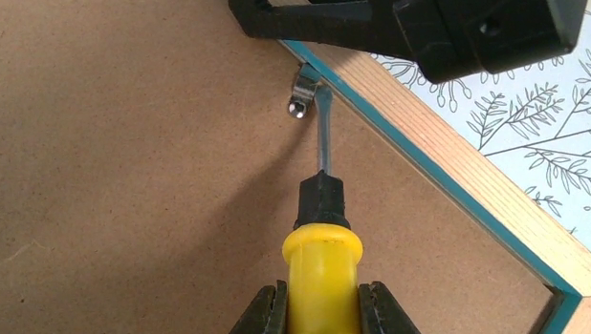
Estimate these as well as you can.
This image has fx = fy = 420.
depth to the point at column 429, row 11 (millimetres) = 74
the point at column 161, row 329 observed depth (millimetres) = 127
sensor-to-point at column 332, row 235 distance (millimetres) = 93
range to the point at column 453, row 40 (millimetres) = 74
larger camera distance the point at column 281, row 323 or the point at column 481, row 78 = point at column 481, row 78
